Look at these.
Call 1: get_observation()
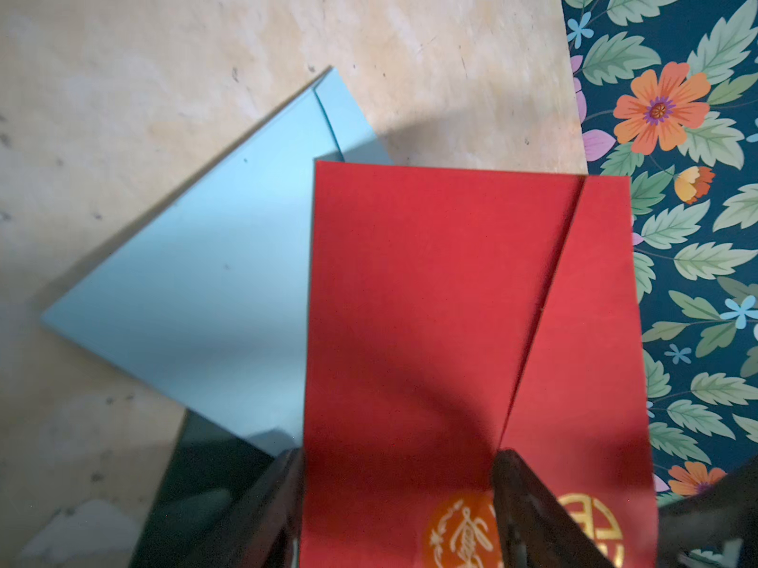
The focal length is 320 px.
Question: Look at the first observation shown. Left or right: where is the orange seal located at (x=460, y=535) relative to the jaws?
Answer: right

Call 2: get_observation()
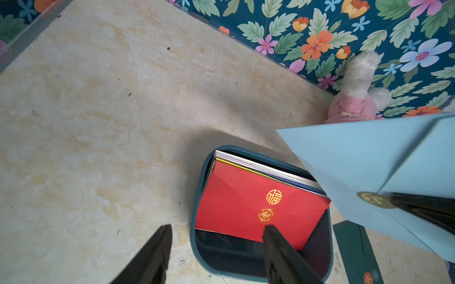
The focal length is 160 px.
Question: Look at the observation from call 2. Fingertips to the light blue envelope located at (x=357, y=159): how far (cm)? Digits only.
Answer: 11

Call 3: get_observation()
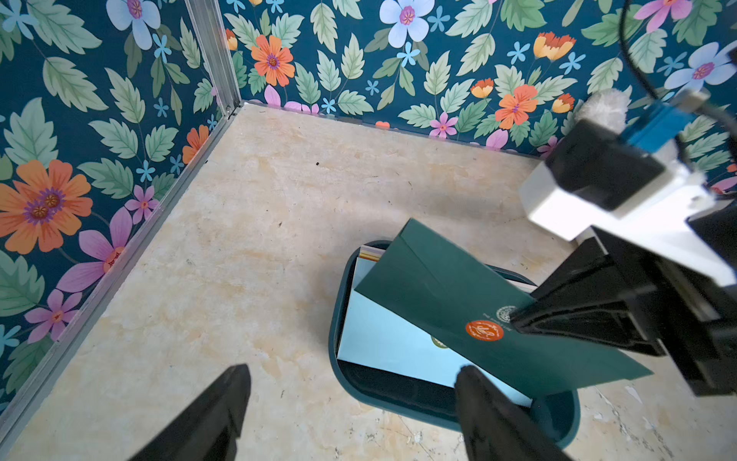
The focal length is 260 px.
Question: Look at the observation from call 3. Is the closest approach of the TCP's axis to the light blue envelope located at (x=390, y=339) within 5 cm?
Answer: no

